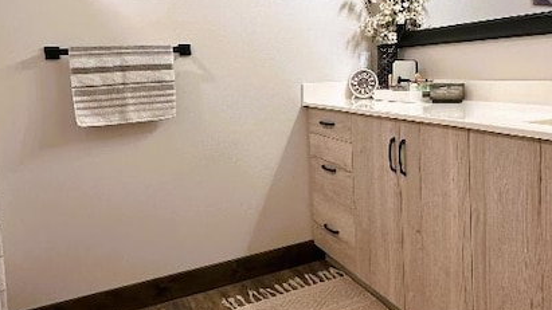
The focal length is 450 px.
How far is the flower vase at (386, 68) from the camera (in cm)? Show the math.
Opposite edges: (385, 42), (385, 88)
True span ≈ 26.7 cm
Span in pixels = 88 - 42 = 46 px
Distance = focal length × true span / span in pixels = 450 × 26.7 / 46 = 261.2 cm
